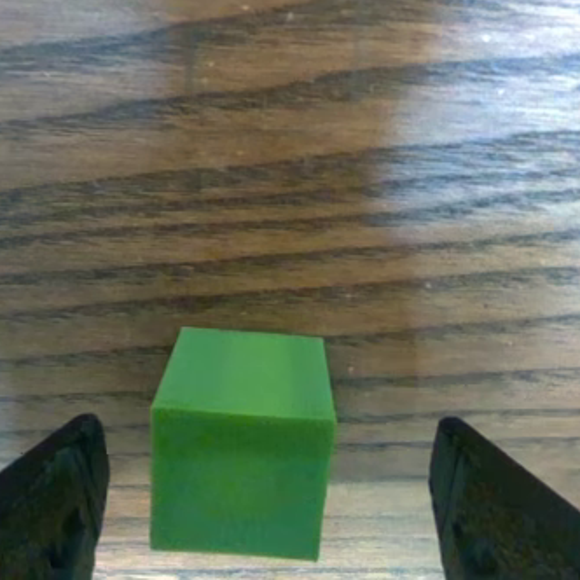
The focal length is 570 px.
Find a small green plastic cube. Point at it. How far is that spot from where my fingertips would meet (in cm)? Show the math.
Where the fingertips would meet: at (277, 441), depth: about 9.8 cm
Small green plastic cube: at (241, 413), depth: about 7.9 cm
Forward = object depth - fingertip depth = 7.9 - 9.8 = -1.9 cm
Right of the fingertips: about -0.5 cm
Down from the fingertips: about -0.9 cm
Total distance = sqrt(forward^2 + right^2 + down^2) = sqrt((-1.9)^2 + (-0.5)^2 + (-0.9)^2) = 2.2 cm
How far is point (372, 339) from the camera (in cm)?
10.3
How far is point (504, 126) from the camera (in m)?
0.090
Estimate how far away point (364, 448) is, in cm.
11.1
